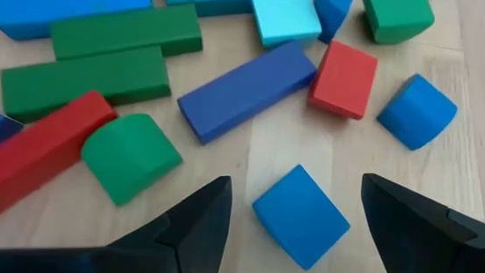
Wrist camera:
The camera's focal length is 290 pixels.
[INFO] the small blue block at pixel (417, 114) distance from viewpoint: 6 inches
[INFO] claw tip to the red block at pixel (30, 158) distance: 4 inches
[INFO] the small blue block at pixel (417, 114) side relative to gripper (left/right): Right
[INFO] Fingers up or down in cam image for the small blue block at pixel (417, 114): Up
